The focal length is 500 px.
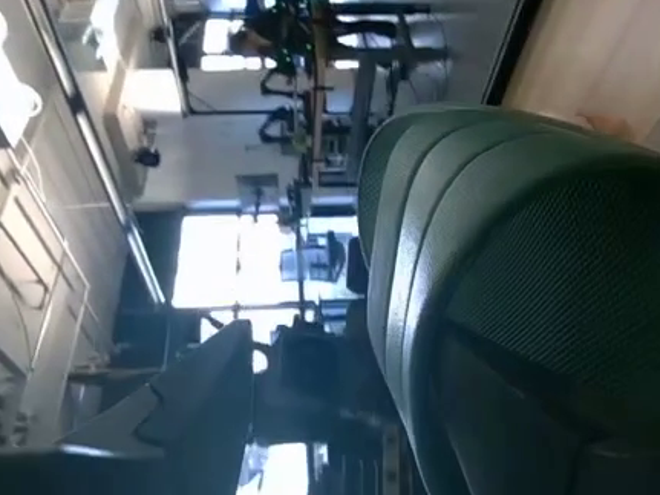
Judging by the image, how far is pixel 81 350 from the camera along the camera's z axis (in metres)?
4.69

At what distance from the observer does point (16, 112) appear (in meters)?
2.87

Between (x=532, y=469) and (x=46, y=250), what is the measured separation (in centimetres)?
477.4

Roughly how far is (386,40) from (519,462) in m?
3.60

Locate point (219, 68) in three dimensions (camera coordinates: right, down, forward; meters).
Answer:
(-1.103, -1.789, 4.947)

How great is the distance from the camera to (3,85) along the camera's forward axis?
9.067 feet

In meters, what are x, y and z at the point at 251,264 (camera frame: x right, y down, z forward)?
(-0.791, 0.169, 5.003)

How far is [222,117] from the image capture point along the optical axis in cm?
498.7

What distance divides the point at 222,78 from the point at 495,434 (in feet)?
17.32

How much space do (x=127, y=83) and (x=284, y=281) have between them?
2573mm

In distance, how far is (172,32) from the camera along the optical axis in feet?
16.12

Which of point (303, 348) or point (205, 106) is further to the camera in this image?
point (205, 106)

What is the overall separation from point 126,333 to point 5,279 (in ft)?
5.55

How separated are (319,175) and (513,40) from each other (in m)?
3.72

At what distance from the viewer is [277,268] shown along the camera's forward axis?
4937 mm

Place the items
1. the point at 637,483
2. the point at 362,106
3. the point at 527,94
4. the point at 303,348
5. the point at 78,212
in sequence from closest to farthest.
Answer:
the point at 637,483 → the point at 303,348 → the point at 527,94 → the point at 362,106 → the point at 78,212

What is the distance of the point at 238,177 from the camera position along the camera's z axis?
16.188 feet

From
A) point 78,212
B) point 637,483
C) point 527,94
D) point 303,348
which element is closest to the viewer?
point 637,483

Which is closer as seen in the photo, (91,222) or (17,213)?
(17,213)

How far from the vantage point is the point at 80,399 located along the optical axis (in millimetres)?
4629

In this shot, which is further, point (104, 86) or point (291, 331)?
point (104, 86)

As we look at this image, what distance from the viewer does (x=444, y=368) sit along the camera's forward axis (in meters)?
0.10

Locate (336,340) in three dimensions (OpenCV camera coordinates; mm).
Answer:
(4, 64, 343)
